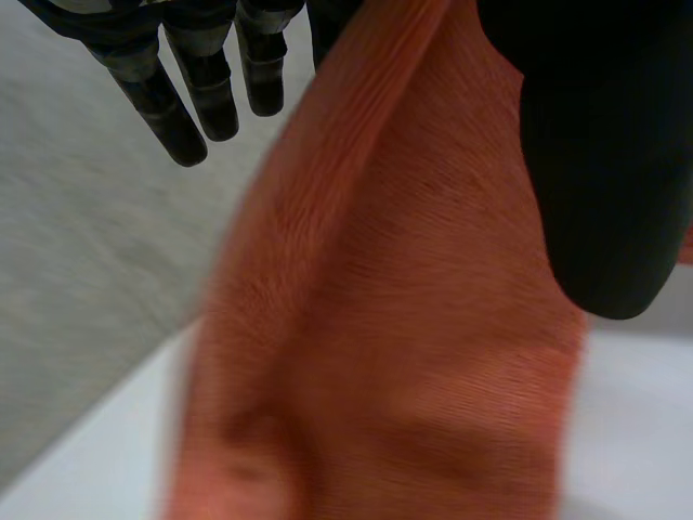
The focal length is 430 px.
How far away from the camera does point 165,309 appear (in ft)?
1.769

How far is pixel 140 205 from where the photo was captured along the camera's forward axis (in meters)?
0.518

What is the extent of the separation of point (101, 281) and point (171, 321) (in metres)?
0.097

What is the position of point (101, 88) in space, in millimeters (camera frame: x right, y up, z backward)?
(-284, 202, -486)

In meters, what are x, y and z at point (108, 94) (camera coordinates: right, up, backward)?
(-0.278, 0.197, -0.491)

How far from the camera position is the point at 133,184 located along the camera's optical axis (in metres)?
0.512

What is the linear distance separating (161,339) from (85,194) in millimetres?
195

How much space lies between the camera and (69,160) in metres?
0.469

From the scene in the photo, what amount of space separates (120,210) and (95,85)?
144mm

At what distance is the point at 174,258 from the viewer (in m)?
0.546

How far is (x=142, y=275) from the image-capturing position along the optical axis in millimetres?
520

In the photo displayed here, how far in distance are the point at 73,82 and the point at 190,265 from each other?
0.244 metres

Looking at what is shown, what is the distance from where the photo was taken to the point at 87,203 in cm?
48.0

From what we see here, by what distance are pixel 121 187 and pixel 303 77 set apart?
328 millimetres

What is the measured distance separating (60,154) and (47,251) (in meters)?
0.108

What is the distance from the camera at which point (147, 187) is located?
523 mm

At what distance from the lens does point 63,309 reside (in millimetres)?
463

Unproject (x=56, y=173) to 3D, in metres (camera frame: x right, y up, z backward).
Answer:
(-0.318, 0.098, -0.461)
